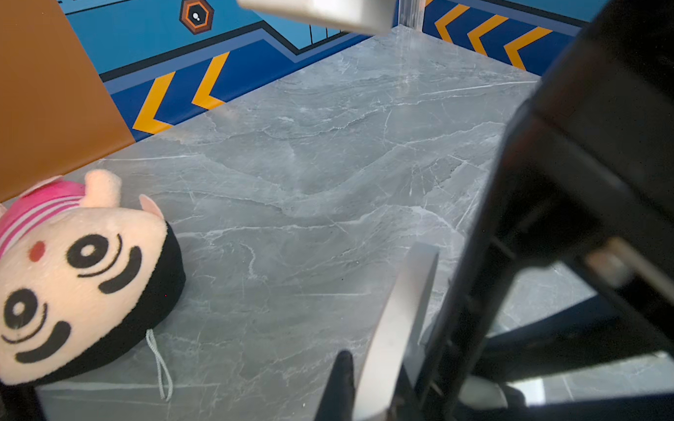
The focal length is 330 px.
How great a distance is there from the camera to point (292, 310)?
0.962 ft

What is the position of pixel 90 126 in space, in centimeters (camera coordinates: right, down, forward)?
(-30.5, -10.0, 43.6)

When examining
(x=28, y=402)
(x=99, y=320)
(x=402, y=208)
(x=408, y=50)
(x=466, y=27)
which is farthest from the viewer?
(x=466, y=27)

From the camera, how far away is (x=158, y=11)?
0.42m

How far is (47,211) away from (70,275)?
9.4 centimetres

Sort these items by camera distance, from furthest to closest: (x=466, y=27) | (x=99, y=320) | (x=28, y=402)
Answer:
(x=466, y=27) → (x=28, y=402) → (x=99, y=320)

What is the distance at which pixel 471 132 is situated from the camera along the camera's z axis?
433 mm

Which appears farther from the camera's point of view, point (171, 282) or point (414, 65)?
point (414, 65)

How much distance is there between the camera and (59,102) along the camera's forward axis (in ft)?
1.32

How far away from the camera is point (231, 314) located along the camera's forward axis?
0.971 ft

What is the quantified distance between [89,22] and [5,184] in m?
0.20

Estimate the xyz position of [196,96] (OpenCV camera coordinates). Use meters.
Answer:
(-0.207, -0.161, 0.503)

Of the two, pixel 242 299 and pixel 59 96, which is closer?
pixel 242 299

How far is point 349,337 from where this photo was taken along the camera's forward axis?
0.28 metres

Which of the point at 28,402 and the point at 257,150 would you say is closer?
the point at 28,402

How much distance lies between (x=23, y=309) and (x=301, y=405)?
17.9 centimetres

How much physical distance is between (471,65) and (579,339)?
22.56 inches

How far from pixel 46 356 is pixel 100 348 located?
0.085 feet

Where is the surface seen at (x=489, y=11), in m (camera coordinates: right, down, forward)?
(0.296, -0.362, 0.587)

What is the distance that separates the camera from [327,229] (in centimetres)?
34.4

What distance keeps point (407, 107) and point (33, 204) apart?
420 millimetres

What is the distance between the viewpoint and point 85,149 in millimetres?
446

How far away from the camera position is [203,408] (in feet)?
0.83
